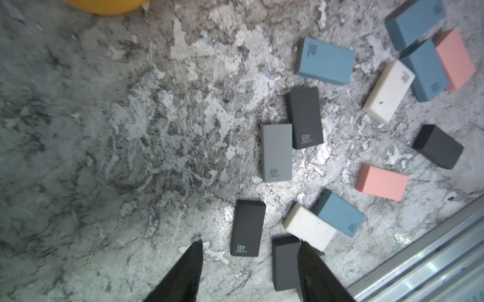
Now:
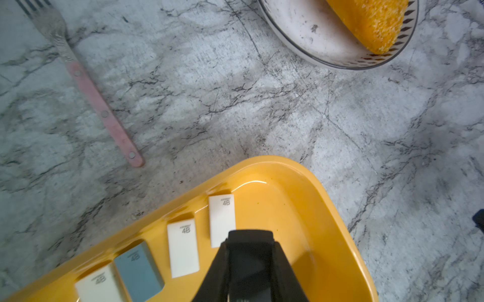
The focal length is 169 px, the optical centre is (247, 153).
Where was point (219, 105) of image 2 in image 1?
out of view
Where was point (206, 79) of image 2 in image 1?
out of view
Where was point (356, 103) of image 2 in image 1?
out of view
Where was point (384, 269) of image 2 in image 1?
out of view
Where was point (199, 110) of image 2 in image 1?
out of view
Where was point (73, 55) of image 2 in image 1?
out of view
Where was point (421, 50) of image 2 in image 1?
out of view
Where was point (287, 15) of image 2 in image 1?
out of view
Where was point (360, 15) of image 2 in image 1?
out of view
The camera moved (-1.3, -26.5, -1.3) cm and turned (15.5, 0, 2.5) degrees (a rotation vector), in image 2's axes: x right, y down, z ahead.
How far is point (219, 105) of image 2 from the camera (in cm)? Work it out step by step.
In image 1: out of view, so can't triangulate
Estimated depth: about 18.2 cm
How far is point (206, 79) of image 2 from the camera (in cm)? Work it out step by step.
In image 1: out of view, so can't triangulate
Estimated depth: about 18.2 cm
